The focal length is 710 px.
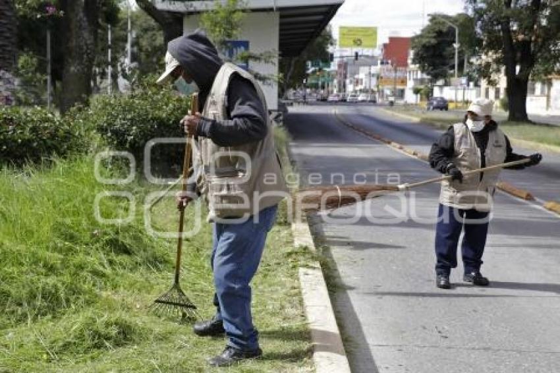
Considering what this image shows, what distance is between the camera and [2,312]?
4.48 meters

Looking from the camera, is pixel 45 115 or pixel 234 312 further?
pixel 45 115

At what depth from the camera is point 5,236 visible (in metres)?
5.25

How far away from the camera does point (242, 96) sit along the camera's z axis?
3.81 metres

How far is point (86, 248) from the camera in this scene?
18.3 feet

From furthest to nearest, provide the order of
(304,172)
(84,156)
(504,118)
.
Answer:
(504,118)
(304,172)
(84,156)

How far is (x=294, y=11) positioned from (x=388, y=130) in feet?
39.3

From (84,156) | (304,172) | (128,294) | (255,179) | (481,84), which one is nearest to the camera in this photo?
(255,179)

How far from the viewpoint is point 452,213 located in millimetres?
6141

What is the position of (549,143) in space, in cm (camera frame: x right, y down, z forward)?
(850, -134, 2248)

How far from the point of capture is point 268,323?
4.84 m

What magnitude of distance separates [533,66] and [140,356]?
33674 millimetres

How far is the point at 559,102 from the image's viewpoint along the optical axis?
190ft

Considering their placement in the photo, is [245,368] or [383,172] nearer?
[245,368]

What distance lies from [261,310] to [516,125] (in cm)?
3051

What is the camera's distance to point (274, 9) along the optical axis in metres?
21.1

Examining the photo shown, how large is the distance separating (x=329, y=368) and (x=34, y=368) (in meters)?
1.60

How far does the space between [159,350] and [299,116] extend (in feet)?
143

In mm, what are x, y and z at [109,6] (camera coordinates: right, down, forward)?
(-4226, -4455, 17656)

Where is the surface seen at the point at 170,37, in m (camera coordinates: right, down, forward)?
(-2.84, -3.87, 18.52)

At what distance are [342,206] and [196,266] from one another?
140cm

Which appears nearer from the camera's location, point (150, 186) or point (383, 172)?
point (150, 186)

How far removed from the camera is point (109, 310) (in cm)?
466
